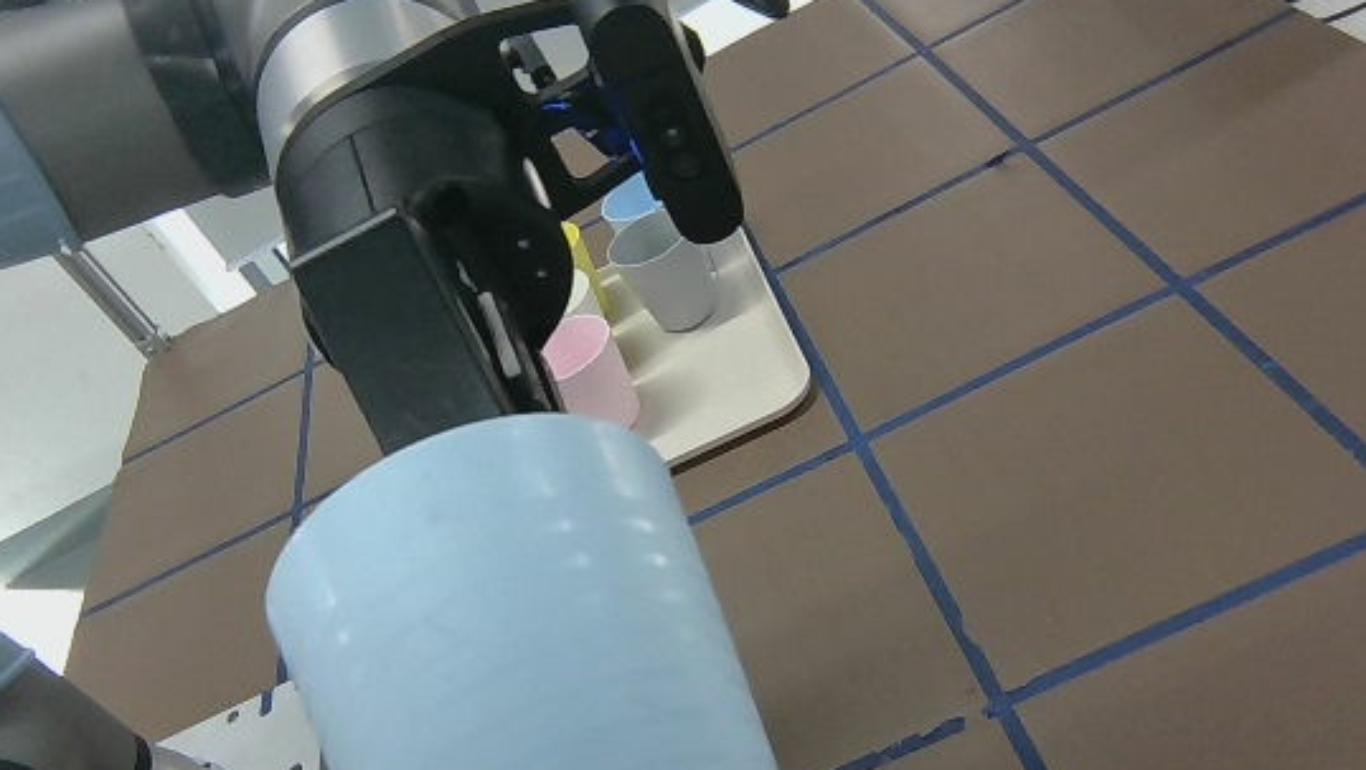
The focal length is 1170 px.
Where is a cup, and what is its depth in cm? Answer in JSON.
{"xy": [658, 263], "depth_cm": 97.7}
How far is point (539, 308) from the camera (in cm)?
31.8
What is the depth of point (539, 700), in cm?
17.0
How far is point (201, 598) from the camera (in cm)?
105.1
